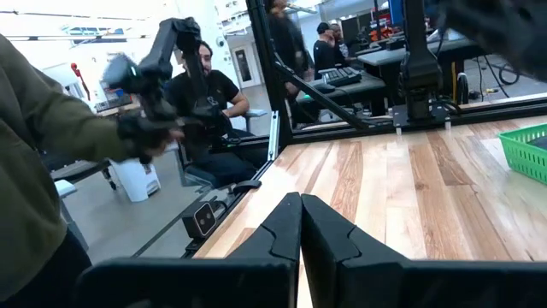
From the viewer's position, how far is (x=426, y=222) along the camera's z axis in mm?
367

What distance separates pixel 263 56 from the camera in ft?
2.387

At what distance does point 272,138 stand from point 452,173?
0.437m

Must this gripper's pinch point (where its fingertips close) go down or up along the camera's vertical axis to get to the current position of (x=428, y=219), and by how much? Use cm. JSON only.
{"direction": "down", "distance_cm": 6.8}

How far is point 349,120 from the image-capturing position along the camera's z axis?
74.2 centimetres

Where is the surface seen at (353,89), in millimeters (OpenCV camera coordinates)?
(309, -256, 1079)

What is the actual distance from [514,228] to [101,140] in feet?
1.979

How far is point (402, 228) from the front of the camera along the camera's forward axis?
367 millimetres

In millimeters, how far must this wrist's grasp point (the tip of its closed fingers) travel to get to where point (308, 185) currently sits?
446

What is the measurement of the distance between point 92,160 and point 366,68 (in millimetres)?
1160

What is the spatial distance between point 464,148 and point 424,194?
0.189 metres

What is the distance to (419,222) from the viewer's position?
1.215 ft

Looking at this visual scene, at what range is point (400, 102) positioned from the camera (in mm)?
1041

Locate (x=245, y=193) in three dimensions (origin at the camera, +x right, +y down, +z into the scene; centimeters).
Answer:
(-6.0, 8.1, 58.4)

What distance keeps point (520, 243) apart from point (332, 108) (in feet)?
1.674

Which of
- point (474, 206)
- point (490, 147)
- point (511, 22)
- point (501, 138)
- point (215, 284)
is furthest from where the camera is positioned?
point (490, 147)

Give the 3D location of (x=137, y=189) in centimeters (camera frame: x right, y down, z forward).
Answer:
(-127.8, 32.0, 257.6)

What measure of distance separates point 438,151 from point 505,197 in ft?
0.615

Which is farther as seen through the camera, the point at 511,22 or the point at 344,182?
the point at 344,182

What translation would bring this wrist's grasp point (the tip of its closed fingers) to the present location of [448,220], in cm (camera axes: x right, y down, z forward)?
(21.7, 6.7, 25.1)

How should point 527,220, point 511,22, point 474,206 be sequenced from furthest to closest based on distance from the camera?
point 474,206 > point 527,220 > point 511,22

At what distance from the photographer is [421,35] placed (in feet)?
2.003

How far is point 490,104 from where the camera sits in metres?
0.677

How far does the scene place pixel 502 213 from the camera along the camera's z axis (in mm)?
347

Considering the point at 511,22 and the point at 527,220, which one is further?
the point at 527,220

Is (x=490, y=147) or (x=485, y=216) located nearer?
(x=485, y=216)

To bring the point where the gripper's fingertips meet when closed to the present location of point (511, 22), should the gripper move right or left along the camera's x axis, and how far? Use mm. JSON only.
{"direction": "right", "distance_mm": 238}
